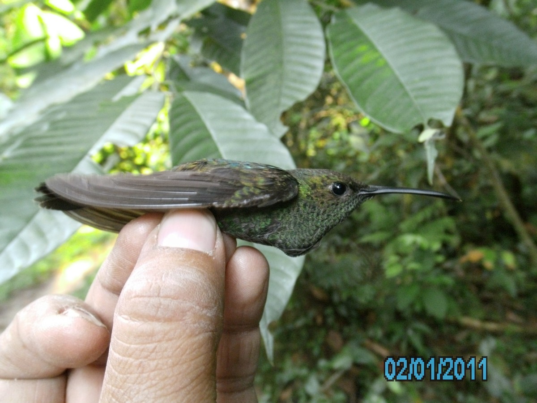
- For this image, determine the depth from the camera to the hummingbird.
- 0.147 m
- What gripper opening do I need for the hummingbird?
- 0.021 m
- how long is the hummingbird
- 0.128 m
